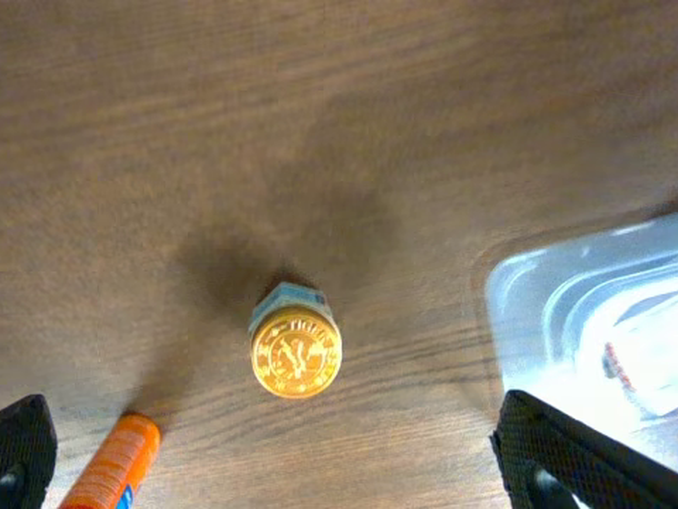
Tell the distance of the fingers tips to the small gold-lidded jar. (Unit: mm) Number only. 101
